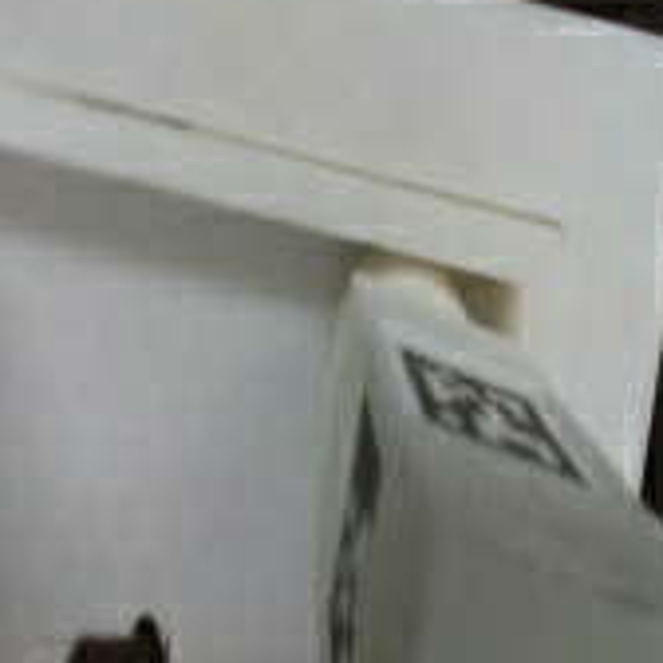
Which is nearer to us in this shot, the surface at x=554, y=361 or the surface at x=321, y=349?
surface at x=554, y=361
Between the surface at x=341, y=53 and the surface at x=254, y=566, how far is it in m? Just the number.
0.078
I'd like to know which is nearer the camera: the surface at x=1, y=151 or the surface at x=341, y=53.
surface at x=341, y=53
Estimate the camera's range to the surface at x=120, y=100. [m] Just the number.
0.116
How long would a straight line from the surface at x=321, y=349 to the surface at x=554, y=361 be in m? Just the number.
0.054
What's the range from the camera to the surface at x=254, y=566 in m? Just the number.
0.157
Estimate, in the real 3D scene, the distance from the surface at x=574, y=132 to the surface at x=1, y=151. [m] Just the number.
0.122
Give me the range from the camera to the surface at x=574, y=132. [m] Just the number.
0.113
